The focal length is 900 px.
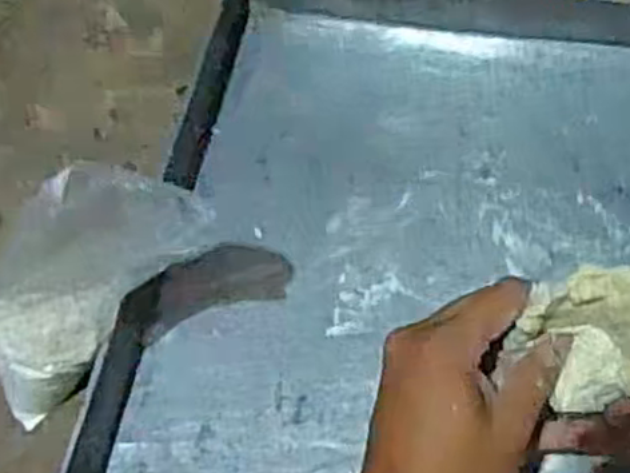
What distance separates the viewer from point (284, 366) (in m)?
0.593

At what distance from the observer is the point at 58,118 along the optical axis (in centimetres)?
71.4

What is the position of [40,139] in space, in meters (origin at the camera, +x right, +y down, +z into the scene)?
(-0.202, -0.073, 0.707)

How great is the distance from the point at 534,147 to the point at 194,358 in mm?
277

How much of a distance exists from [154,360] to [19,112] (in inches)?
9.66

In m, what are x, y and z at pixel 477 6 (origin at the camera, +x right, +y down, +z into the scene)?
(0.124, -0.176, 0.675)

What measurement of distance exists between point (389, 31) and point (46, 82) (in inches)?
10.60

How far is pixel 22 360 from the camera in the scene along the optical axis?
0.564 metres

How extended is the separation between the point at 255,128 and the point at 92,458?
25.0cm

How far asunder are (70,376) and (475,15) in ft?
1.263

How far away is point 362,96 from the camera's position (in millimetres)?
669

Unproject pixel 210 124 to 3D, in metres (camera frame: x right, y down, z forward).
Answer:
(-0.074, -0.081, 0.668)

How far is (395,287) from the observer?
60.2 cm

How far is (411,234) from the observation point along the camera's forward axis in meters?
0.618

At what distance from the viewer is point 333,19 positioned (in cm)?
68.8

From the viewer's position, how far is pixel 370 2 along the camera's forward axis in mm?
684

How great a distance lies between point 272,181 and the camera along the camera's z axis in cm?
64.6
